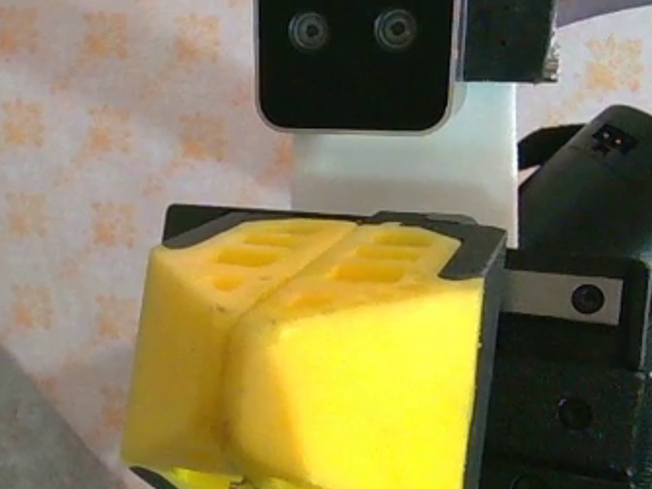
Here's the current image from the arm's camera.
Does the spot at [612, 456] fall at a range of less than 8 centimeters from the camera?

no

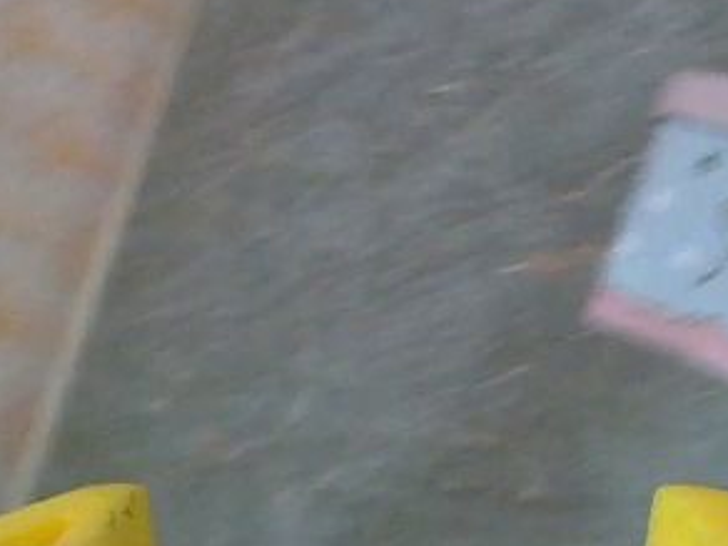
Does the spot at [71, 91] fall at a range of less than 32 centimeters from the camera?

no

